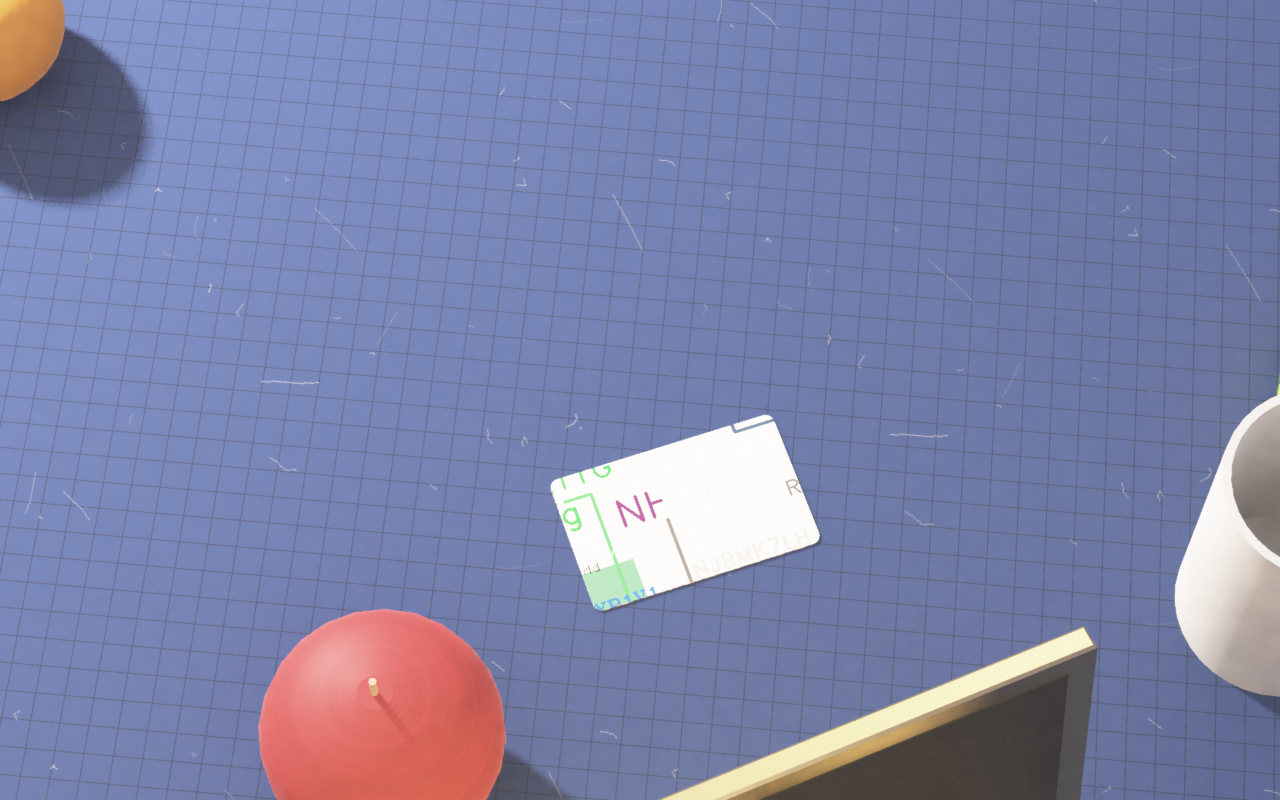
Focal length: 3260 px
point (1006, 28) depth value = 50.1 inches
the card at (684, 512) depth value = 46.5 inches
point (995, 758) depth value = 37.7 inches
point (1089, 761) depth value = 44.9 inches
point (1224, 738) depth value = 45.0 inches
